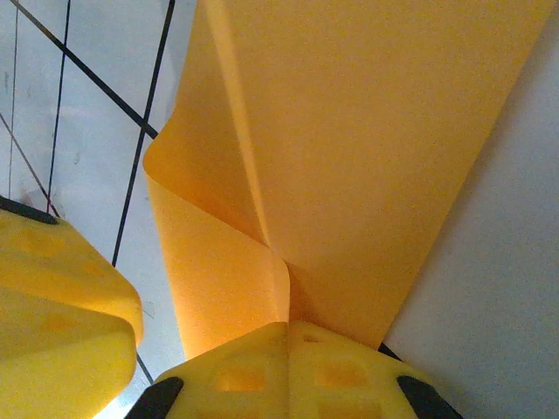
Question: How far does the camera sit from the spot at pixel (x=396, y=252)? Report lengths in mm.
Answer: 74 mm

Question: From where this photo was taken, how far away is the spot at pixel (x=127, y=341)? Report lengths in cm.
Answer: 7.2 cm

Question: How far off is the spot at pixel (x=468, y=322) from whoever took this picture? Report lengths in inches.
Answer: 2.6 in

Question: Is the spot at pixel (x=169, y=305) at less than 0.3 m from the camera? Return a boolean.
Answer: True

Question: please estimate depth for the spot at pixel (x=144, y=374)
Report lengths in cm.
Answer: 16.0 cm

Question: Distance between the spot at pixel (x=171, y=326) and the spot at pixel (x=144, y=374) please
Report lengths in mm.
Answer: 40 mm

